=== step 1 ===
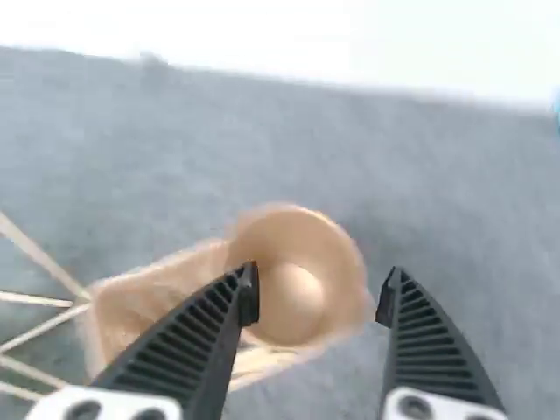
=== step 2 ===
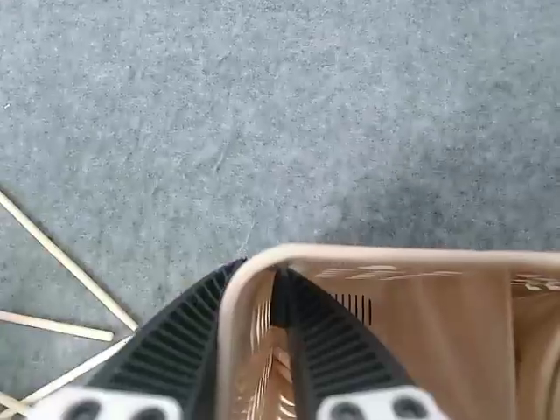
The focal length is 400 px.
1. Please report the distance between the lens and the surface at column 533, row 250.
241 mm
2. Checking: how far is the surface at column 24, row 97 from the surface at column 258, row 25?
195 mm
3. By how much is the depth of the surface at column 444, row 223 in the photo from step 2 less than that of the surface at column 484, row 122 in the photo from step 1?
207 mm
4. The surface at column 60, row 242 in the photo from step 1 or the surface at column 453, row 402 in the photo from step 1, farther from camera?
The surface at column 60, row 242 in the photo from step 1
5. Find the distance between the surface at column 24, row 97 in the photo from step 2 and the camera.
319 mm
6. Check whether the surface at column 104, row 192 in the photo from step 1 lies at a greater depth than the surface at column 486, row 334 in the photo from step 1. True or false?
True
